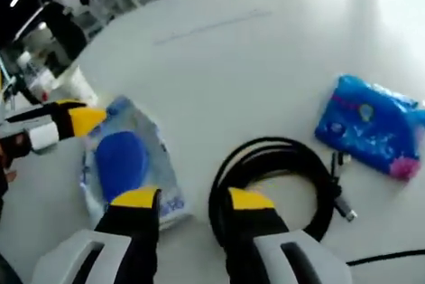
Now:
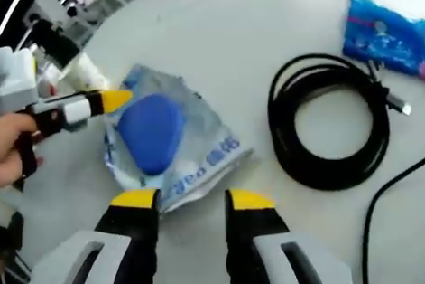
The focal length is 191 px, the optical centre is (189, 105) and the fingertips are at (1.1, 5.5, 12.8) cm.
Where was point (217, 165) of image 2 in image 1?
[163, 218]
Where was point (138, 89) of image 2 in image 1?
[118, 121]
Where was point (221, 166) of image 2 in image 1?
[165, 219]
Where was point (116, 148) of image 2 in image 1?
[91, 172]
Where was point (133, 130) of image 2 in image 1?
[105, 160]
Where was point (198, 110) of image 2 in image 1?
[160, 163]
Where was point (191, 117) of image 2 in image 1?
[153, 166]
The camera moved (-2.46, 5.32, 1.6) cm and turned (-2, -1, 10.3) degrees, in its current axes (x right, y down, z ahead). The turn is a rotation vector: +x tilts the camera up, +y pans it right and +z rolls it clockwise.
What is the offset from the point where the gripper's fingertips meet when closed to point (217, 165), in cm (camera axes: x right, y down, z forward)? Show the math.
Same point in image 1: (163, 218)
Lens distortion: too large to triangulate
Depth ~ 13.3 cm
Right of the camera ~ 2.1 cm
Down from the camera ~ 4.4 cm
Offset = (right, down, depth) - fingertips = (2.1, 4.4, 13.3) - (1.1, 5.5, 12.8) = (1.0, -1.1, 0.5) cm
If I closed now, would that point be between the fingertips? maybe
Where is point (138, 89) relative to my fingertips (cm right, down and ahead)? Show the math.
Same point in image 1: (118, 121)
Lens distortion: too large to triangulate
Depth ~ 26.0 cm
Right of the camera ~ -7.1 cm
Down from the camera ~ -2.3 cm
Offset = (right, down, depth) - fingertips = (-7.1, -2.3, 26.0) - (1.1, 5.5, 12.8) = (-8.2, -7.8, 13.2) cm
If I closed now, would that point be between the fingertips? no
